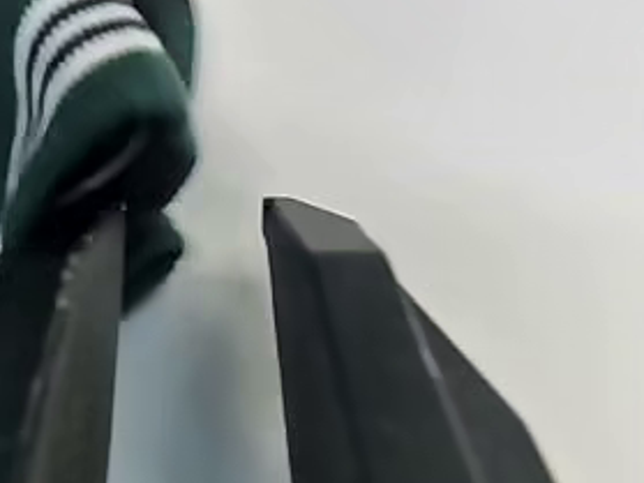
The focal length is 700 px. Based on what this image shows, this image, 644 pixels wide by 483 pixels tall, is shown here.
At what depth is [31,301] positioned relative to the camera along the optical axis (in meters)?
0.06

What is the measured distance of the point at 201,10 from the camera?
0.13 m

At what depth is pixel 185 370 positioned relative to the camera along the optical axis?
10.2 centimetres

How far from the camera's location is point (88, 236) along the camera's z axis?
7.1cm
